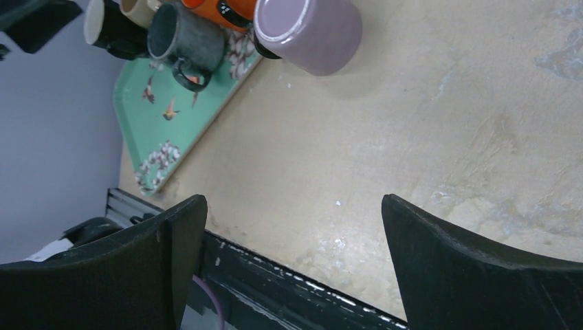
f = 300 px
The estimated depth of the point at (221, 115) from the camera is 0.47m.
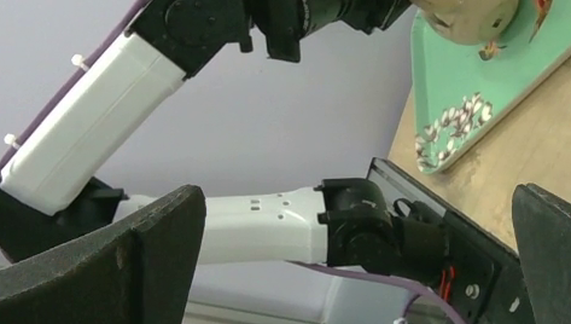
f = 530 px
The estimated depth of the point at (170, 105) from the camera is 0.76m.
